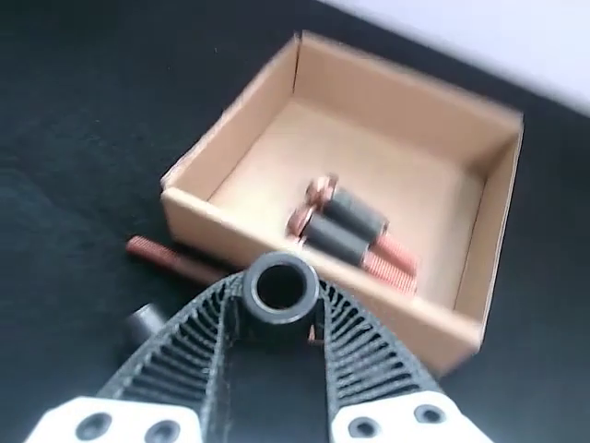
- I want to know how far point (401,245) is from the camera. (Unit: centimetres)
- Roughly 23.5 cm.
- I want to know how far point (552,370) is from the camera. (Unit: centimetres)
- Roughly 20.7 cm.
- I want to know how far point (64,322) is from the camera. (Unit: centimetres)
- Roughly 18.9 cm.
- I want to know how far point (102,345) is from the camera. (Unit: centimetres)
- Roughly 18.6 cm.
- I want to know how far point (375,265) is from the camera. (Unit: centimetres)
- Roughly 21.7 cm.
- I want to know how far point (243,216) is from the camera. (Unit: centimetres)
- Roughly 23.4 cm.
